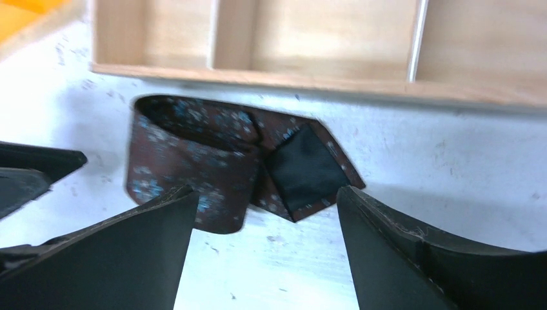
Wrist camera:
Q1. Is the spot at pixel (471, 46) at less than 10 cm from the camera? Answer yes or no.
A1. no

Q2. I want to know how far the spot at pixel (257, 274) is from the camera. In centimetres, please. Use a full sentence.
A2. The photo places the spot at pixel (257, 274) at a depth of 23.0 cm.

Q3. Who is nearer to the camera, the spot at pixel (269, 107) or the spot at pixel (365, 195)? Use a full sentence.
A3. Weighing the spot at pixel (269, 107) against the spot at pixel (365, 195) for camera distance, the nearer is the spot at pixel (365, 195).

